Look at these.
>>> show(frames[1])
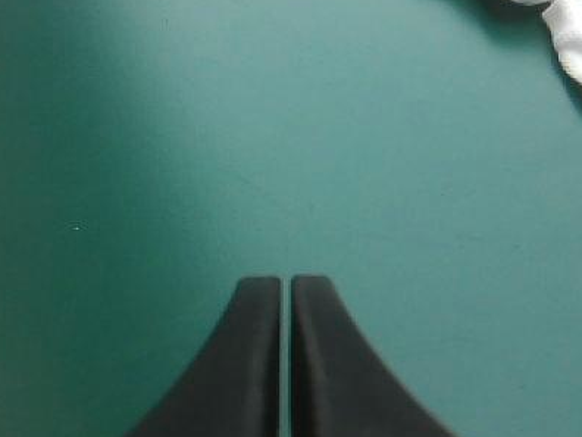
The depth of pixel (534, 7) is 34.4 cm.
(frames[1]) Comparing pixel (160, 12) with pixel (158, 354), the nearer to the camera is pixel (158, 354).
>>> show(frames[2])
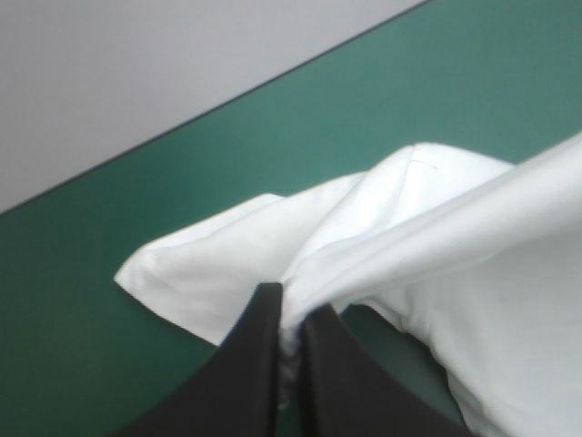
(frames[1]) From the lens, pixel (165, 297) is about 27.4 cm away.
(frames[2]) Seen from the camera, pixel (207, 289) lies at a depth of 21.2 cm.
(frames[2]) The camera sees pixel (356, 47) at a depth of 27.4 cm.
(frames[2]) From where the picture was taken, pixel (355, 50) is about 27.3 cm away.
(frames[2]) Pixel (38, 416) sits 20.7 cm from the camera.
